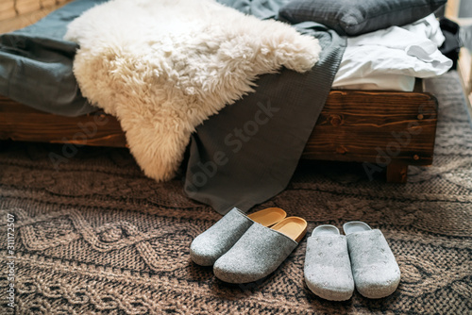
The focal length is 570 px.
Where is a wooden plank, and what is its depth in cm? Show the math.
Position in the image: (375, 127)
Edge pixels: (311, 133), (435, 124)
Span in the image = √((435 - 311)² + (133 - 124)²) = 124 px
Real span ≈ 34.9 cm
Depth = focal length × real span / span in the image = 570 × 34.9 / 124 = 160.4 cm
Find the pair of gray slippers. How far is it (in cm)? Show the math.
Position in the image: (247, 244)
Edge pixels: (192, 259), (306, 227)
Span in the image = √((306 - 192)² + (259 - 227)²) = 118 px
Real span ≈ 30.1 cm
Depth = focal length × real span / span in the image = 570 × 30.1 / 118 = 145.4 cm
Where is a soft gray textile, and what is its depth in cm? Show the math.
Position in the image: (261, 134)
Edge pixels: (202, 202), (344, 38)
Span in the image = √((344 - 202)² + (202 - 38)²) = 217 px
Real span ≈ 63.9 cm
Depth = focal length × real span / span in the image = 570 × 63.9 / 217 = 167.8 cm
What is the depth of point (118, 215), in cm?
166.5
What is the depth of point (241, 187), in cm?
171.6
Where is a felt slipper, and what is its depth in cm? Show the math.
Position in the image: (229, 233)
Edge pixels: (190, 256), (278, 207)
Span in the image = √((278 - 190)² + (256 - 207)²) = 101 px
Real span ≈ 25.9 cm
Depth = focal length × real span / span in the image = 570 × 25.9 / 101 = 146.2 cm
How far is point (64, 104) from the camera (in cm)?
175.6
